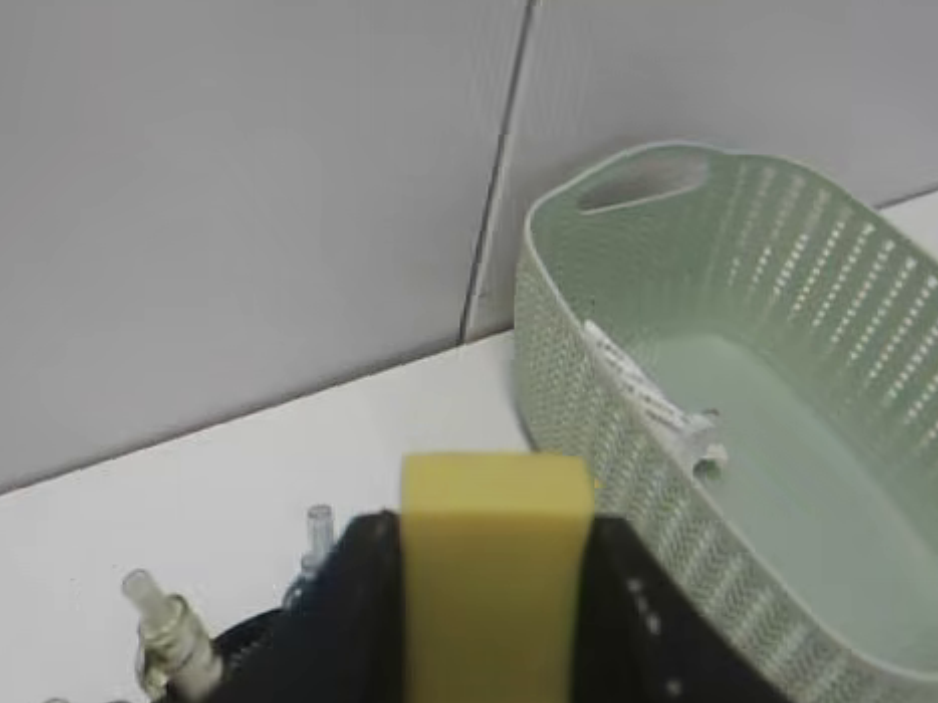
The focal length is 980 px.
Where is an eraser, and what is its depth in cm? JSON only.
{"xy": [491, 623], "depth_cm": 10.9}
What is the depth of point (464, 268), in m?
0.407
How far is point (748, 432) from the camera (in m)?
0.415
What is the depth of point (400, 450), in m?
0.386
